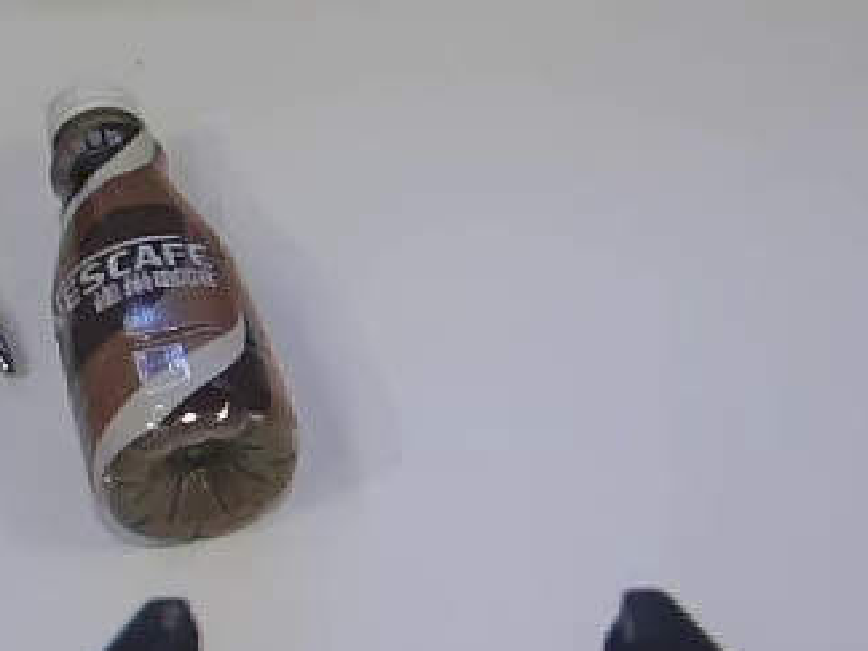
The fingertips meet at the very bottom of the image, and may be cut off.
<question>Ignoring left-right and up-down, how far ahead of the fingers along the gripper's pointing direction is the coffee near (x=156, y=320)?</question>
<answer>231 millimeters</answer>
<question>how much do we shift the wrist sideways to center the fingers on the coffee near (x=156, y=320)</question>
<answer>61 millimeters to the left</answer>
